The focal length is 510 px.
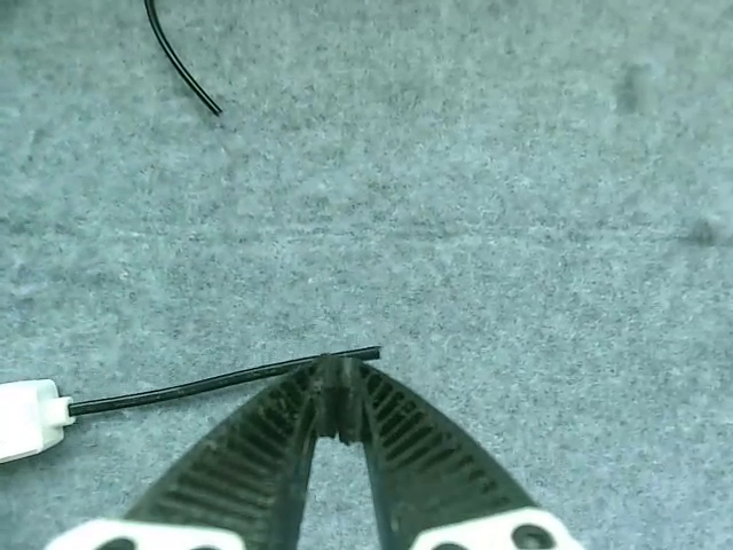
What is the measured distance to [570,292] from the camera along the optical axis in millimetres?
230

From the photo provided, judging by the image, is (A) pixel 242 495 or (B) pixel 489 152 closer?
(A) pixel 242 495

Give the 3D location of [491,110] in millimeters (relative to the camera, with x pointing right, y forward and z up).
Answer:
(49, 226, 72)

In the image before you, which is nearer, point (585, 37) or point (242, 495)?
point (242, 495)

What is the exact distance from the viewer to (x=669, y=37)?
230 mm

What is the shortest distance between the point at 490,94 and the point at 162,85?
0.140 metres

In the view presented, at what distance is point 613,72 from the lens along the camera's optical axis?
0.229m

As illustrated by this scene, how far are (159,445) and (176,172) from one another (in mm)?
117

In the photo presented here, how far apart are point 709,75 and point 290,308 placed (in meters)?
0.214

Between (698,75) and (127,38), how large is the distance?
0.248m

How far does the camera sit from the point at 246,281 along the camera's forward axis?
0.222 m

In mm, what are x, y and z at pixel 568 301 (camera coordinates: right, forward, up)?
(84, 231, -11)

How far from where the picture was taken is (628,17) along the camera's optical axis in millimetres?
228

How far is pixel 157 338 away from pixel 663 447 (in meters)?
0.230

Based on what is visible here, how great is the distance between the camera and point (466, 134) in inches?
8.88

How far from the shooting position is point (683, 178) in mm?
232

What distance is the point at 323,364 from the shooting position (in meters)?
0.127

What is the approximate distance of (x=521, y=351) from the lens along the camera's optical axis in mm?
230

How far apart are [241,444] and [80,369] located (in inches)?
6.23

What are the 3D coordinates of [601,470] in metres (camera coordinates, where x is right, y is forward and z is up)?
(0.100, 0.234, -0.087)

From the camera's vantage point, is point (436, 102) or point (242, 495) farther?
point (436, 102)
